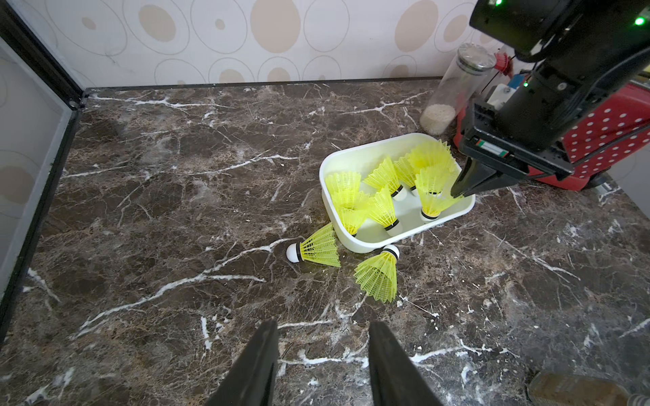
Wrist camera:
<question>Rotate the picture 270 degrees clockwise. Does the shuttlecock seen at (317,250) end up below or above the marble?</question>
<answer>above</answer>
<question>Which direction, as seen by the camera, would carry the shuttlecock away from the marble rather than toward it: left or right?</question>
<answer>right</answer>
